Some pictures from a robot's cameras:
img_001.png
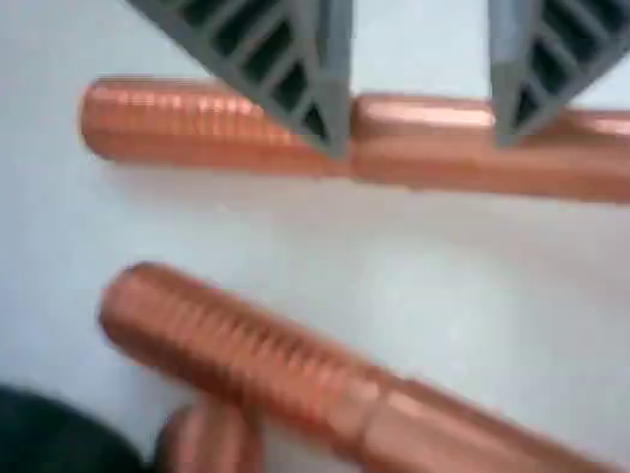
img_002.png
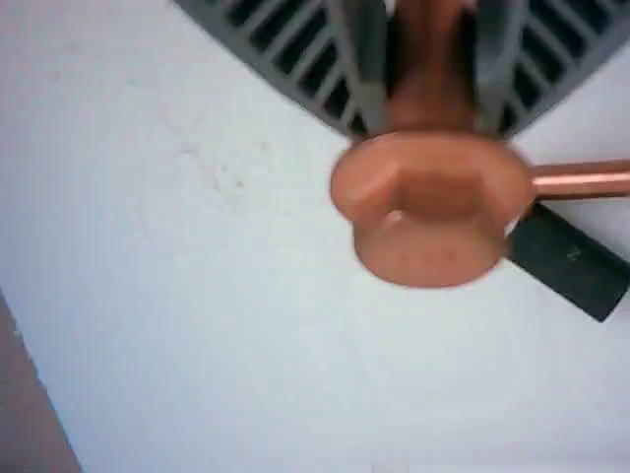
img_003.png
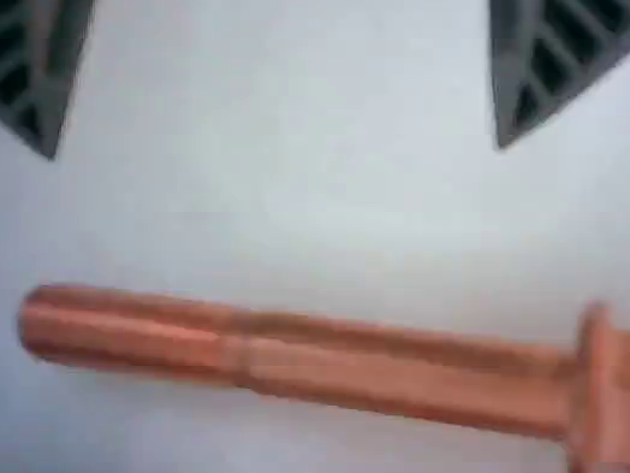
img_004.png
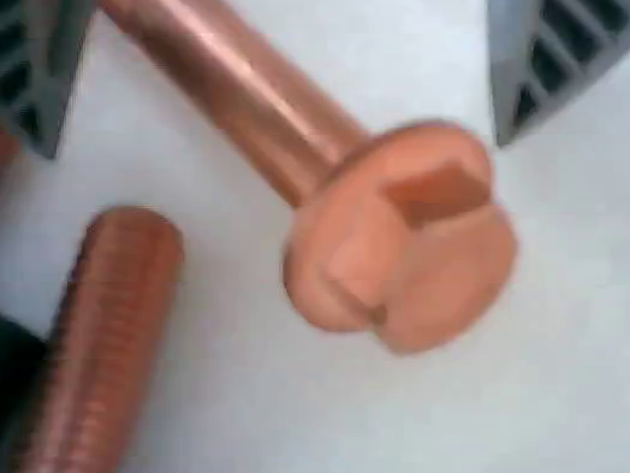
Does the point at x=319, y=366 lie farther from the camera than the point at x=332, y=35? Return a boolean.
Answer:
true
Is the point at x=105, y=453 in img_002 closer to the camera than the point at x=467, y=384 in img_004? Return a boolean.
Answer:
false
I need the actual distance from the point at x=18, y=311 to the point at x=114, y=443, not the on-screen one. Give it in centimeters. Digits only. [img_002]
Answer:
8.6
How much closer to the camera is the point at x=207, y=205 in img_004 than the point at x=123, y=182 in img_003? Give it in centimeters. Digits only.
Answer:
3.0
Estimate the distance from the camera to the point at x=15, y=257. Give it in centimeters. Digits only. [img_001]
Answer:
15.8
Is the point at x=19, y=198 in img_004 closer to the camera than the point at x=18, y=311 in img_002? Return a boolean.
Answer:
true
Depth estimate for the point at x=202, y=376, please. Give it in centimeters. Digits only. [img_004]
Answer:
14.1
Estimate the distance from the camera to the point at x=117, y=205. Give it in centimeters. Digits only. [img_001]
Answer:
14.6
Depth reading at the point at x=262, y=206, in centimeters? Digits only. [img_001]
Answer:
14.1
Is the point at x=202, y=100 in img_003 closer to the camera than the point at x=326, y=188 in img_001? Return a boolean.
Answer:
false
